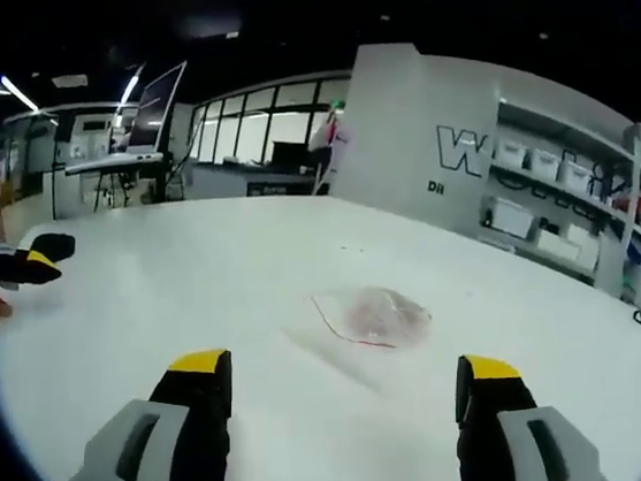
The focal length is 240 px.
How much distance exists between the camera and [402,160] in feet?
8.23

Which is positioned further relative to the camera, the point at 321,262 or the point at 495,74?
the point at 495,74

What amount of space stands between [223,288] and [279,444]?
189 millimetres

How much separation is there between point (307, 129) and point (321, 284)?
400.5cm

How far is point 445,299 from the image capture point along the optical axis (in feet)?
1.02

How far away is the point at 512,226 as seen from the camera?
169.6 centimetres

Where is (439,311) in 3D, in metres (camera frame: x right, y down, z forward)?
(0.152, 0.092, 0.278)

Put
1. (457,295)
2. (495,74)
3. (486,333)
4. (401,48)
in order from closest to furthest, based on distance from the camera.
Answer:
(486,333), (457,295), (495,74), (401,48)

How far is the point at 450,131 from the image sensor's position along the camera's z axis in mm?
2193

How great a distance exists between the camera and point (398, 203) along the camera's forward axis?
2.63 metres

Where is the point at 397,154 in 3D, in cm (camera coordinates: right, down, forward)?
(85.4, -97.2, 251.6)

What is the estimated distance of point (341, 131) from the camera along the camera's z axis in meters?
2.63

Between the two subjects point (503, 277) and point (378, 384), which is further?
point (503, 277)

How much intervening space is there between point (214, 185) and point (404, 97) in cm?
231.6

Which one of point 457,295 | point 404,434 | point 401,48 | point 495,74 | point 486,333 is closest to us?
point 404,434

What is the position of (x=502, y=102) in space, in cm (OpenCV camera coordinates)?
(151.0, -119.6, 137.6)

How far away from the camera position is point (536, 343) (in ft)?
0.67

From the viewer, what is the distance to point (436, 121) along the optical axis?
224.4 cm

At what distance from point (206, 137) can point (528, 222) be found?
633.5 centimetres

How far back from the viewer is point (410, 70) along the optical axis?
2201 mm

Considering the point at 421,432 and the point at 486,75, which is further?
the point at 486,75

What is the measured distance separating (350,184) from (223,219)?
8.006 feet

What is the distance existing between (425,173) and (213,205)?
7.863ft
